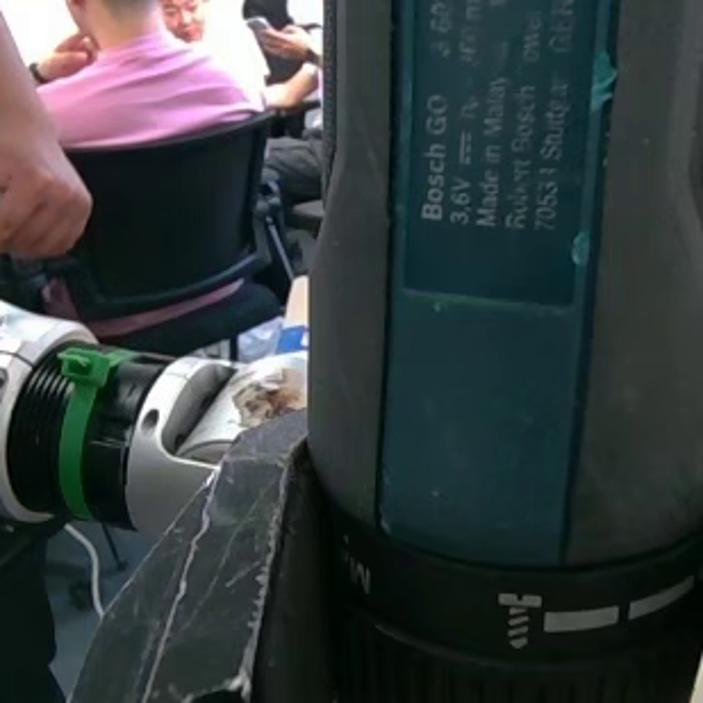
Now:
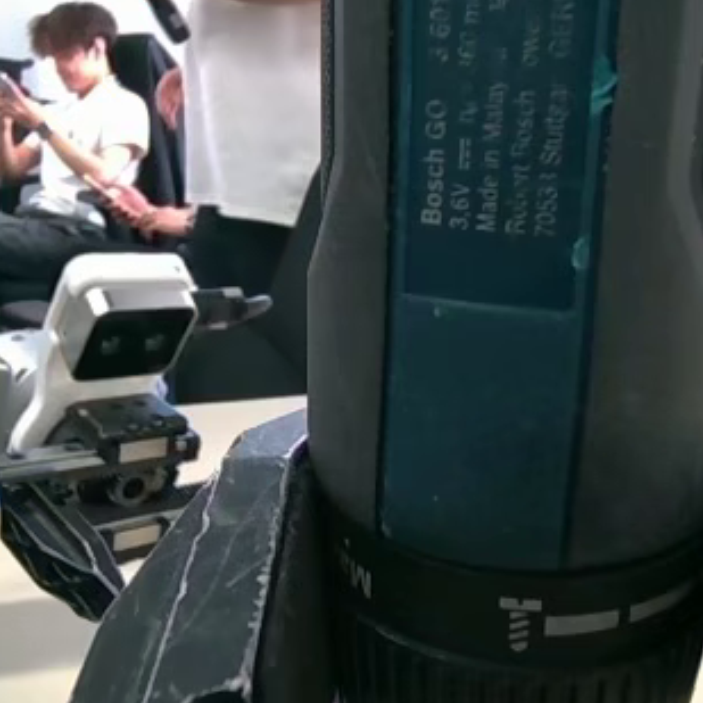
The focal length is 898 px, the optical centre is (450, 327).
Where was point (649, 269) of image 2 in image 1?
on the gripper
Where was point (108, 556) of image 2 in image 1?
hidden
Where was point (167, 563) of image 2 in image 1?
on the gripper
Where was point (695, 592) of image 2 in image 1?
on the gripper
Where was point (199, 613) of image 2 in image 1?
on the gripper
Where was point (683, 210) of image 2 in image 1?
on the gripper
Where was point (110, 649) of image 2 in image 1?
on the gripper
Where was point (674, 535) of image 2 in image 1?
on the gripper
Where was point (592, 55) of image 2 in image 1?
on the gripper
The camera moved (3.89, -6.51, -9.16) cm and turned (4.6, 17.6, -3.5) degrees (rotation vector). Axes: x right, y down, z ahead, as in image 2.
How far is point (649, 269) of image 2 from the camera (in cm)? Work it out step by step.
Match in image 1: it moves with the camera, so can't triangulate
Depth by eye ~ 6.3 cm
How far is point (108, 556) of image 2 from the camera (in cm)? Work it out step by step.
Match in image 1: hidden, so can't triangulate
Depth by eye ~ 30.7 cm
